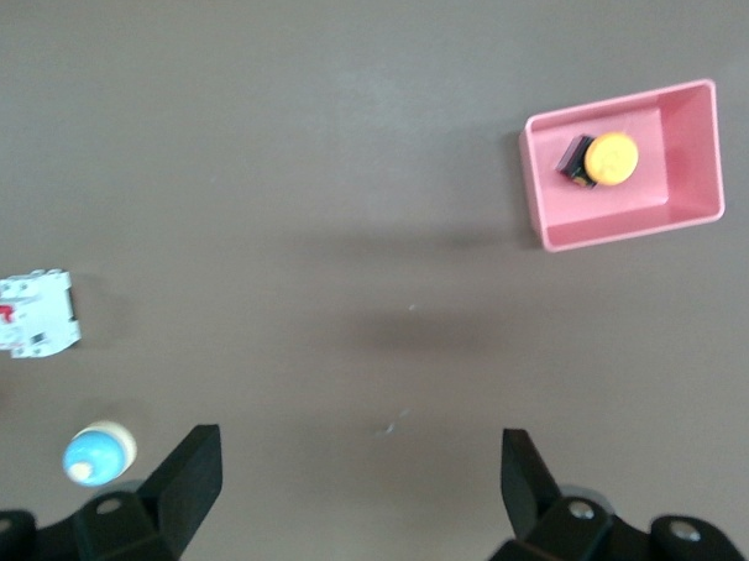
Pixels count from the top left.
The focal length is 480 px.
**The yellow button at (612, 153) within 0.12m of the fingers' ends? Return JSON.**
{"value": false}

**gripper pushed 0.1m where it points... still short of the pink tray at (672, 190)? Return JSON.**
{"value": true}

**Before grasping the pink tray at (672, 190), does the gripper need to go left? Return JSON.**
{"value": false}

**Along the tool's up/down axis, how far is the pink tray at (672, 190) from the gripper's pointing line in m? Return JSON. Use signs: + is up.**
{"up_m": 0.097}

